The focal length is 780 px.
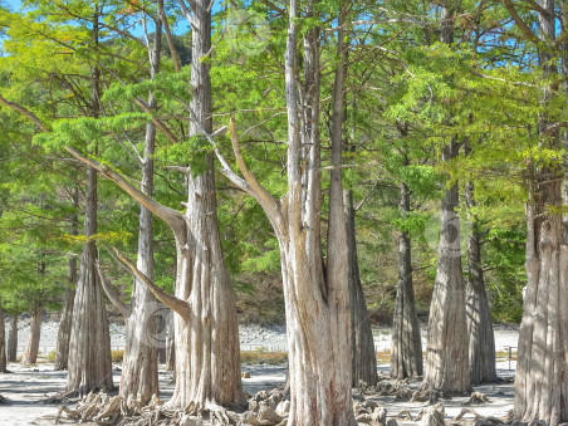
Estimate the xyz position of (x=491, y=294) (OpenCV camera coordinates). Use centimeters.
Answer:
(920, 365, 3520)

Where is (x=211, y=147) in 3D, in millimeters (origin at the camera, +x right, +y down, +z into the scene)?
(-1284, -1154, 13782)

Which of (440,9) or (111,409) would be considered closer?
(111,409)

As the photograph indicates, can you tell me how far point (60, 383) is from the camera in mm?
24583

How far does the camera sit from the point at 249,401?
14.7 metres

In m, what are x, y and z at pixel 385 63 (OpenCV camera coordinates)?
(2.35, -3.49, 18.61)

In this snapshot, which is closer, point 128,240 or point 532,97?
point 532,97

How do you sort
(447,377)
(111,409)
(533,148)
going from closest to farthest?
(533,148) < (111,409) < (447,377)

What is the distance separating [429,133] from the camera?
1684 cm

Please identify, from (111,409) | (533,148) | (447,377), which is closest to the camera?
(533,148)

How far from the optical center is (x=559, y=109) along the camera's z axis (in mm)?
12367

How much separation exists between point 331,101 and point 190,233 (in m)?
6.16

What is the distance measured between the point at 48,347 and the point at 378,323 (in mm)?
24514

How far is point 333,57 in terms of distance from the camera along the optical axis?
49.7ft

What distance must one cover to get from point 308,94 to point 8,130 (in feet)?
33.0

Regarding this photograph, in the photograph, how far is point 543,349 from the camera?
42.3ft

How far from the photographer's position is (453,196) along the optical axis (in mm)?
20200

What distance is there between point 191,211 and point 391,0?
5.42 metres

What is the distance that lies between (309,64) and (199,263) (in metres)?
4.42

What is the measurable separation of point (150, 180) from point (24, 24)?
421 centimetres

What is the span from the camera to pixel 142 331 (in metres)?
16.6

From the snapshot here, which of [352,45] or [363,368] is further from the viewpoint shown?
[363,368]

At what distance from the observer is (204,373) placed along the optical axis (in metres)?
14.6
